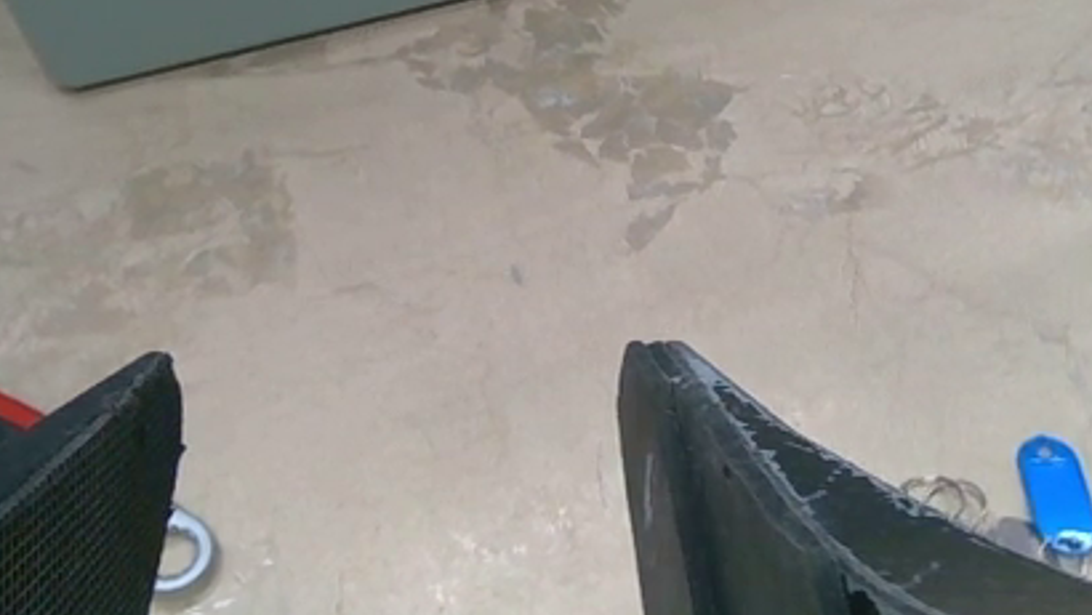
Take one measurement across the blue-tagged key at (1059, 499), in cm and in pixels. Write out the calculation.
Physical span ≈ 4.6 cm
Edges: (1040, 438), (1078, 558)
Span in the image = √((1078 − 1040)² + (558 − 438)²) = 126 px
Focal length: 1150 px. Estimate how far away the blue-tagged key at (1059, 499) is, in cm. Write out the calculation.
Distance = focal length × physical span / span in the image = 1150 × 4.6 / 126 = 42.0 cm
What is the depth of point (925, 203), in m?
0.529
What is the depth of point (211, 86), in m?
0.578
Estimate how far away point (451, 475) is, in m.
0.442
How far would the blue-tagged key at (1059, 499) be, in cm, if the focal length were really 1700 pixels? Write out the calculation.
Distance = focal length × physical span / span in the image = 1700 × 4.6 / 126 = 62.1 cm
